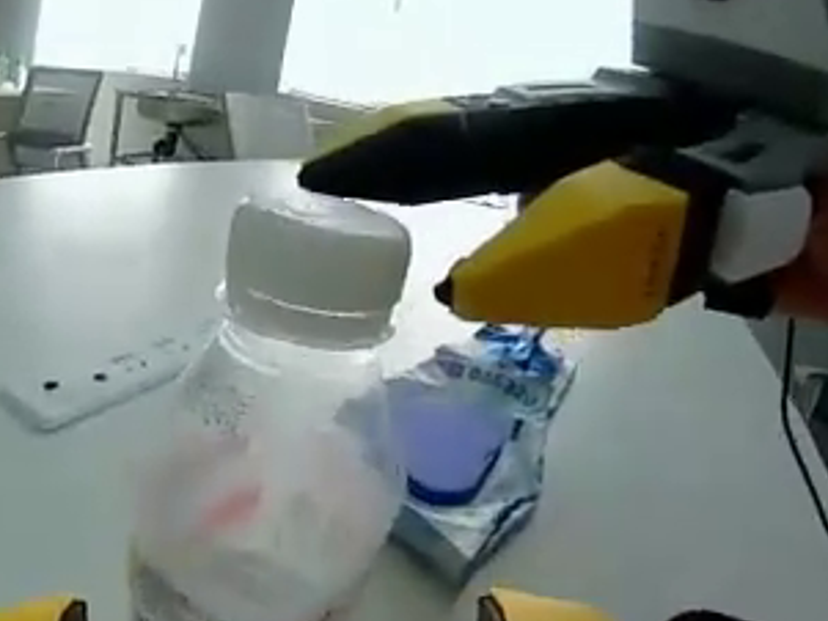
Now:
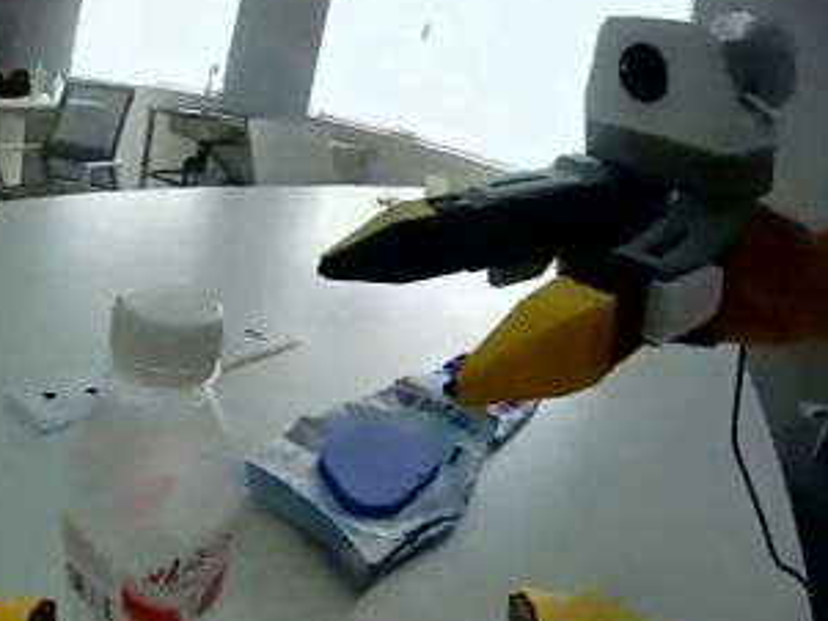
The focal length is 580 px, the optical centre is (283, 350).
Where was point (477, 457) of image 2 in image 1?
[539, 429]
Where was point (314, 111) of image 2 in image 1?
[286, 88]
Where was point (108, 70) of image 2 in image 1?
[72, 56]
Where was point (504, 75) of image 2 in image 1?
[479, 46]
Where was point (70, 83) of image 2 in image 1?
[34, 71]
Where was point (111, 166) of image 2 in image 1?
[80, 151]
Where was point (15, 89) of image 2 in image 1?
out of view
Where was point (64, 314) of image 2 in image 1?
[56, 294]
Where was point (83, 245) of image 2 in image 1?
[68, 222]
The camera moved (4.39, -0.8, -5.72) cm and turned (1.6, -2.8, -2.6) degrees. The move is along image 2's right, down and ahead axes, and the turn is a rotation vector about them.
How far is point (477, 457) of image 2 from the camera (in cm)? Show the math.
Same point in image 1: (539, 429)
Lens distortion: too large to triangulate
Depth by eye ≈ 41.0 cm
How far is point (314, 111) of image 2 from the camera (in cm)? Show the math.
Same point in image 1: (286, 88)
Lens distortion: too large to triangulate
Depth by eye ≈ 280.5 cm
